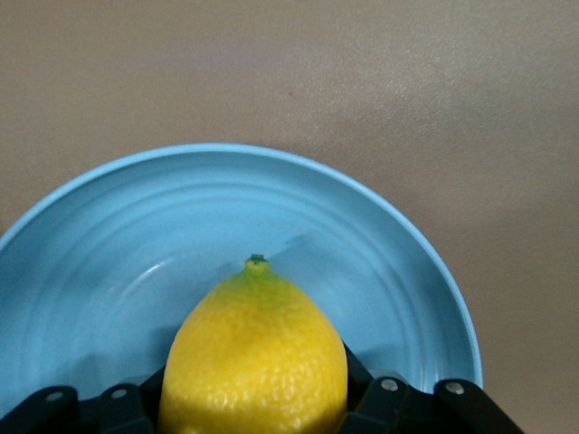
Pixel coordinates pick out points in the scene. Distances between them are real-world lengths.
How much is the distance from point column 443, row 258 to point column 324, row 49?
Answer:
10.1 centimetres.
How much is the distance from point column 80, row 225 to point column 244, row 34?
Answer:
9.5 centimetres.
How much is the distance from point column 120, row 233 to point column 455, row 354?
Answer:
13.4 centimetres.
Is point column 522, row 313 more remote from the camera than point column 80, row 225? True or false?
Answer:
True.
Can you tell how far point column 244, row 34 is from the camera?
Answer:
13.8 centimetres.
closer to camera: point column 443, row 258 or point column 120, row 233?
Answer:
Point column 120, row 233.
